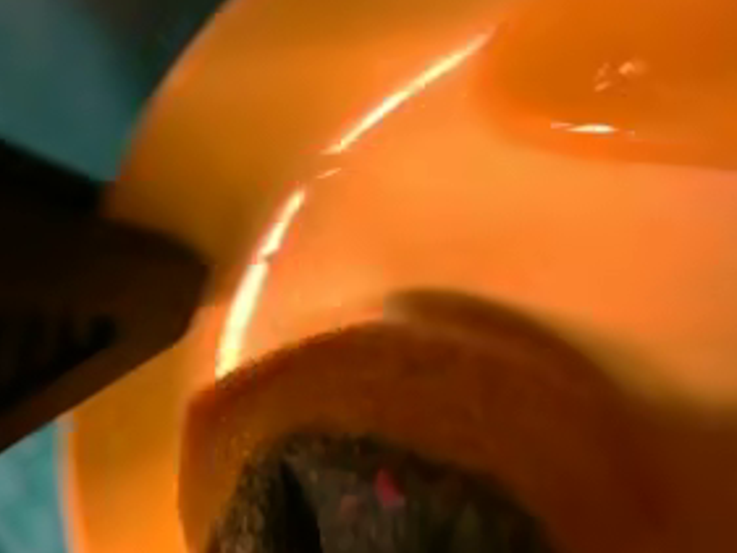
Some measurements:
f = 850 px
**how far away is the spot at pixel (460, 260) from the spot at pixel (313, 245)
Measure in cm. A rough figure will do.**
2 centimeters.

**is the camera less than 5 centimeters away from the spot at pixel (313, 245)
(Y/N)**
N.

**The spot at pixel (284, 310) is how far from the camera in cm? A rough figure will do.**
12 centimeters.

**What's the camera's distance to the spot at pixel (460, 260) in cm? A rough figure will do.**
10 centimeters.

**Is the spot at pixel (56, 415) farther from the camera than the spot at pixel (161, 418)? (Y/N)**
N.

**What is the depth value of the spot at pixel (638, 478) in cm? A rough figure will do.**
9 centimeters.

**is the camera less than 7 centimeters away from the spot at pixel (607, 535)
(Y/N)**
N.

